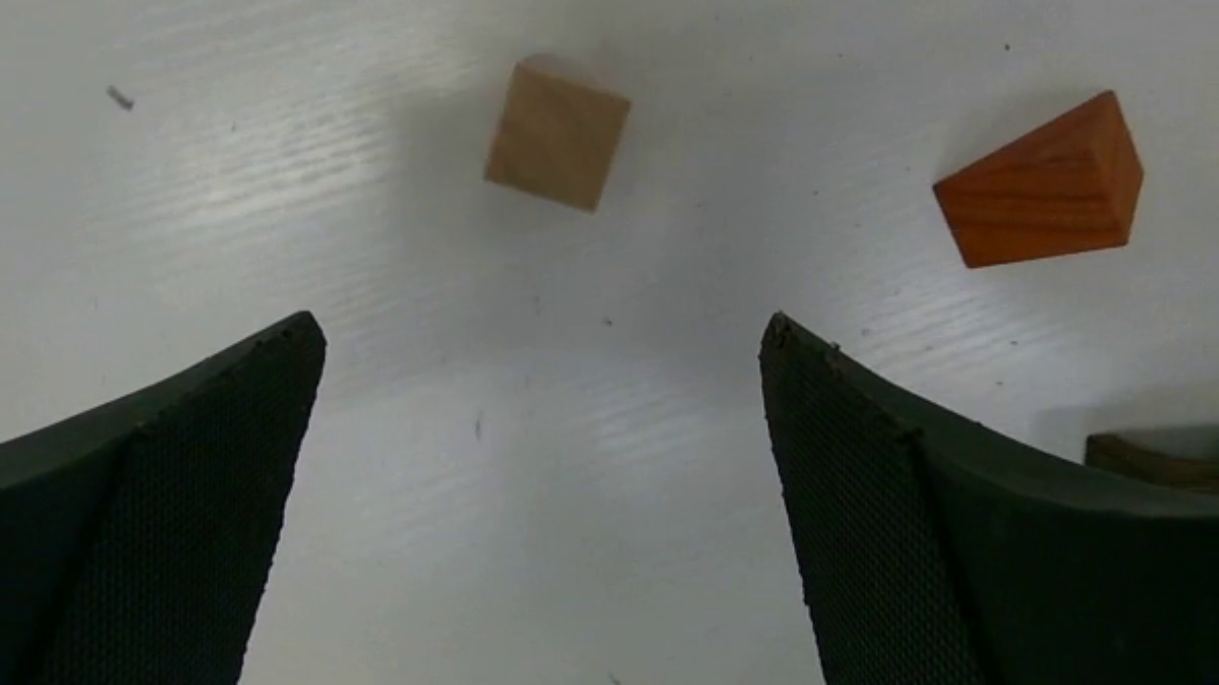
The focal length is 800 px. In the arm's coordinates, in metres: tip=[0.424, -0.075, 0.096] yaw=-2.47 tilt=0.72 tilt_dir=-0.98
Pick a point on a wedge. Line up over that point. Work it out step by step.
Wedge: pixel (1043, 185)
Where the gripper would land: (531, 250)
Error right in the image: about 0.138 m
Error up in the image: about 0.021 m
Image right, in the arm's axes = (cos(yaw), sin(yaw)) = (cos(-2.47), sin(-2.47)) = (-0.783, -0.622)
Image up, in the arm's axes = (-sin(yaw), cos(yaw)) = (0.622, -0.783)
Move = error right * image right + error up * image up = 0.138 * (-0.783, -0.622) + 0.021 * (0.622, -0.783) = (-0.095, -0.102) m
Goal = tip + move = (0.424, -0.075) + (-0.095, -0.102) = (0.329, -0.177) m
Length of the move = sqrt((-0.095)^2 + (-0.102)^2) = 0.139 m
Lined up to begin with (within 0.02 m)? 0.139 >= 0.02, so no
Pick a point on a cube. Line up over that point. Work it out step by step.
Cube: pixel (557, 133)
Where the gripper would land: (531, 250)
Error right in the image: about 0.006 m
Error up in the image: about 0.035 m
Image right, in the arm's axes = (cos(yaw), sin(yaw)) = (cos(-2.47), sin(-2.47)) = (-0.783, -0.622)
Image up, in the arm's axes = (-sin(yaw), cos(yaw)) = (0.622, -0.783)
Move = error right * image right + error up * image up = 0.006 * (-0.783, -0.622) + 0.035 * (0.622, -0.783) = (0.017, -0.031) m
Goal = tip + move = (0.424, -0.075) + (0.017, -0.031) = (0.441, -0.106) m
Length of the move = sqrt(0.017^2 + (-0.031)^2) = 0.035 m
Lined up to begin with (within 0.02 m)? 0.035 >= 0.02, so no
